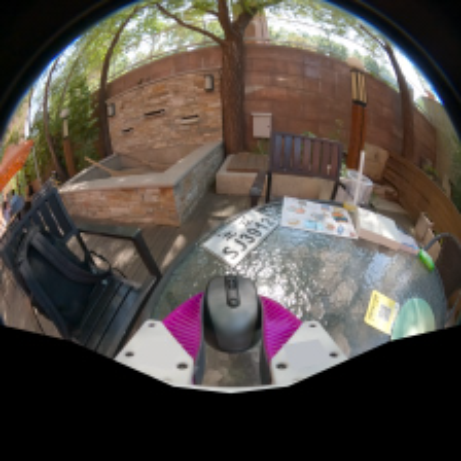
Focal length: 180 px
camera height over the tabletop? 10.1 inches.
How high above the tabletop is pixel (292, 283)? 0.0 inches.
